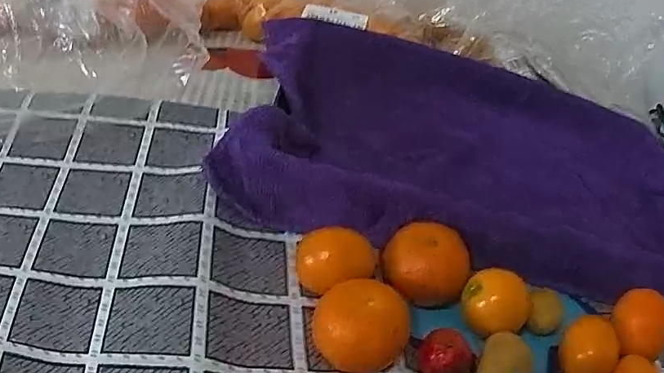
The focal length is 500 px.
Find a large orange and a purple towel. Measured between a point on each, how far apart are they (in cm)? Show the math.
Large orange: pixel (360, 317), depth ≈ 19.0 cm
Purple towel: pixel (388, 133), depth ≈ 32.6 cm
Difference in the image plane ≈ 10.7 cm
Depth difference = 32.6 - 19.0 = 13.6 cm
Straight-line distance = √(difference in the image plane² + depth difference²) = √(10.7² + 13.6²) = 17.3 cm
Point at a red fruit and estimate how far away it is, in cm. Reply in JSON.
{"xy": [442, 358], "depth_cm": 19.6}
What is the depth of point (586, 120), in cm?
38.0
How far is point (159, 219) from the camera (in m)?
0.238
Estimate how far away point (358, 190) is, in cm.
23.3
